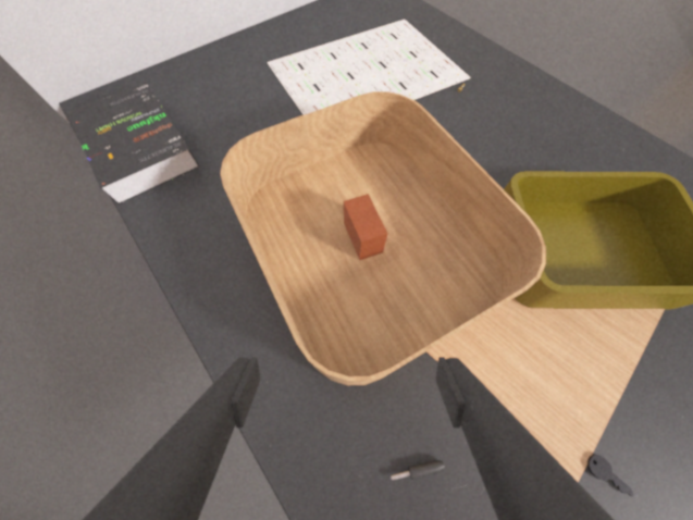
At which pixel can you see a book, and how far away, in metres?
(131,143), 0.402 metres

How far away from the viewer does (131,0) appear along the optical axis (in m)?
0.45

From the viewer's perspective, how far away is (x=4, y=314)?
112.8cm

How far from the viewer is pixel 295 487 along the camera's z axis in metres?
0.27

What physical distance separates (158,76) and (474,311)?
0.64 meters

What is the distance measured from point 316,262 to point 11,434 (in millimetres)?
1343

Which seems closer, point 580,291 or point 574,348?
point 580,291

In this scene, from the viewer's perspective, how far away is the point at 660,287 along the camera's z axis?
29.1cm

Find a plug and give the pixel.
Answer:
(421,470)

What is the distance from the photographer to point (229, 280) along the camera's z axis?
1.156 feet

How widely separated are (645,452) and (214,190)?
560mm

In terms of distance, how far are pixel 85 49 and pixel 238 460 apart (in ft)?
3.53

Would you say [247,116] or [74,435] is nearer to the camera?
[247,116]

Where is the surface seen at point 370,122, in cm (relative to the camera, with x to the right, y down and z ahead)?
(3.3, -19.2, 41.0)

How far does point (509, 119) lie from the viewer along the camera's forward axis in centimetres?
47.3

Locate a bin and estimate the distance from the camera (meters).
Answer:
[424, 217], 0.387 meters

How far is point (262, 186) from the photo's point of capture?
40.8 centimetres

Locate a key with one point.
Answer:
[606,473]

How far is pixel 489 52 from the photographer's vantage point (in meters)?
0.55

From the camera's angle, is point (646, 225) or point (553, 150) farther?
point (553, 150)

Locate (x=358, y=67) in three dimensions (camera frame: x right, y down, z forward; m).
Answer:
(0.020, -0.344, 0.526)

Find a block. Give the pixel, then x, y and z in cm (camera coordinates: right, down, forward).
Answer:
[364,226], at (2.0, -3.7, 32.5)
